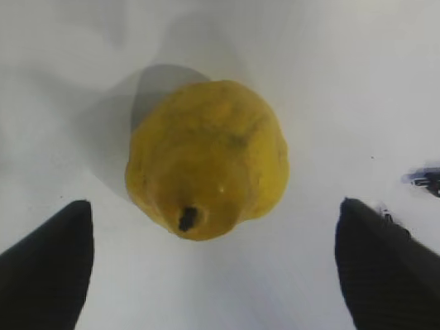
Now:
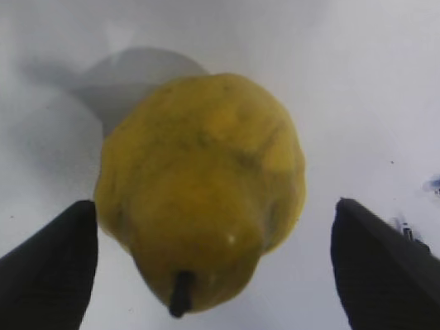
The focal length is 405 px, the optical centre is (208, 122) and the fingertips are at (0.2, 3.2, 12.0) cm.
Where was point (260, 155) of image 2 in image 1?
[246, 136]
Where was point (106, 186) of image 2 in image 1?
[134, 163]
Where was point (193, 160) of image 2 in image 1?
[197, 139]
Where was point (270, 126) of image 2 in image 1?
[256, 116]
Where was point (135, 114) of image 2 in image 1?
[155, 111]
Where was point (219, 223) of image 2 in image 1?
[213, 176]
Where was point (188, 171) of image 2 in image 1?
[193, 146]
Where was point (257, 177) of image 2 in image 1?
[244, 151]
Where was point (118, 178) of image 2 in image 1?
[143, 156]
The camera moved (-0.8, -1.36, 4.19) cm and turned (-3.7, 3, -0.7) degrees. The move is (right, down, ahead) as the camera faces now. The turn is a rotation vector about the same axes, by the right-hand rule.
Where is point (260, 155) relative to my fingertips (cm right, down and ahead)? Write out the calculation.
Match in image 1: (246, 136)
Lens distortion: small
With the camera's turn undone = (246, 136) rotated by (3.7, -3, 0.7) degrees = (225, 110)
Disparity in y = 110 - 155 = -45 px
Pixels from centre = 110 - 122 = -12 px
Depth = (focal length · move down - pixels from centre · move ahead) / disparity = (405 · (-1.36) - (-12) · 4.19) / (-45) = (-550.8 - (-50.28)) / (-45) = -500.52 / (-45) = 11.1 cm
Right of the camera = (x - centre x) · depth / focal length = (260 - 208) · 11.1 / 405 = 1.4 cm
Down from the camera = (y - centre y) · depth / focal length = (155 - 122) · 11.1 / 405 = 0.9 cm
From the fingertips = (right, down, depth) - fingertips = (1.4, 0.9, 11.1) - (0.2, 3.2, 12.0) = (1.2, -2.3, -0.9) cm
Between the fingers? no
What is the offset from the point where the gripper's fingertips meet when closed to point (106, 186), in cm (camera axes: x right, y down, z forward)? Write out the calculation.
Match in image 1: (134, 163)
Lens distortion: small
With the camera's turn undone = (134, 163) rotated by (3.7, -3, 0.7) degrees = (112, 136)
Disparity in y = 136 - 186 = -50 px
Pixels from centre = 136 - 122 = 14 px
Depth = (focal length · move down - pixels from centre · move ahead) / disparity = (405 · (-1.36) - 14 · 4.19) / (-50) = (-550.8 - 58.66) / (-50) = -609.46 / (-50) = 12.2 cm
Right of the camera = (x - centre x) · depth / focal length = (106 - 208) · 12.2 / 405 = -3.1 cm
Down from the camera = (y - centre y) · depth / focal length = (186 - 122) · 12.2 / 405 = 1.9 cm
From the fingertips = (right, down, depth) - fingertips = (-3.1, 1.9, 12.2) - (0.2, 3.2, 12.0) = (-3.3, -1.3, 0.2) cm
Between the fingers? maybe
